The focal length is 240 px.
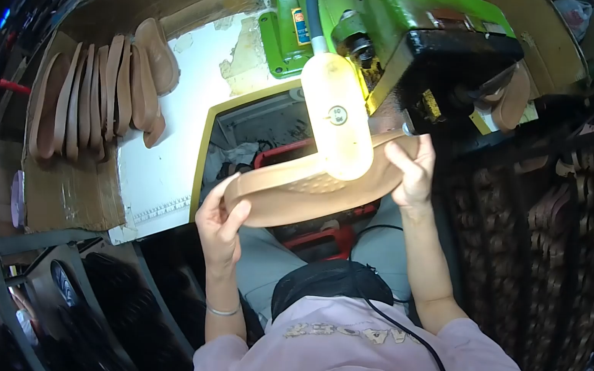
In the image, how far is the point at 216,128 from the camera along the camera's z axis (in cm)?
95.1

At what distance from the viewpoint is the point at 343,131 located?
0.451ft

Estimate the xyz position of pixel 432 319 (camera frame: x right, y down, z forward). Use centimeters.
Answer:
(21.9, 22.9, 29.9)

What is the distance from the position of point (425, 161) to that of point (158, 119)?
483 millimetres

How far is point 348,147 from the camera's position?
14.0 centimetres

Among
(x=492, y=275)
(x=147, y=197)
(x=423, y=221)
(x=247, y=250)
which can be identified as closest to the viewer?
(x=423, y=221)

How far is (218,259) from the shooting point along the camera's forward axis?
305 mm

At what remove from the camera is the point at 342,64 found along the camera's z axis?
0.13 metres

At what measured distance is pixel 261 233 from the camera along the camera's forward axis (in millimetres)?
587

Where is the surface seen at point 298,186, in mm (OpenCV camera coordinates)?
(2, 2, 285)

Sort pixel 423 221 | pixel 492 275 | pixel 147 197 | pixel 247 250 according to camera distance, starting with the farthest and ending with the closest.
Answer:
1. pixel 492 275
2. pixel 247 250
3. pixel 147 197
4. pixel 423 221

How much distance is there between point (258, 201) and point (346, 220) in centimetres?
71.6

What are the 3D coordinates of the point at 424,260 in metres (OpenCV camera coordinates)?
(0.205, 0.125, 0.330)

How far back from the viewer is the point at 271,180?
0.28 m

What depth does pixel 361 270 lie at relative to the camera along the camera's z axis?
444 millimetres

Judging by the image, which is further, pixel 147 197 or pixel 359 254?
pixel 359 254

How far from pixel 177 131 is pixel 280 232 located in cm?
63.0

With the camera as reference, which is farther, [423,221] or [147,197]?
[147,197]

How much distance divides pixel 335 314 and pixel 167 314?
504 mm

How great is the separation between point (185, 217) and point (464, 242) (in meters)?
1.18

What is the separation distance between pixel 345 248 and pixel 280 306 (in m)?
0.32

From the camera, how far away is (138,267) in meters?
0.52

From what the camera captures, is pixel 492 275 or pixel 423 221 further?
pixel 492 275
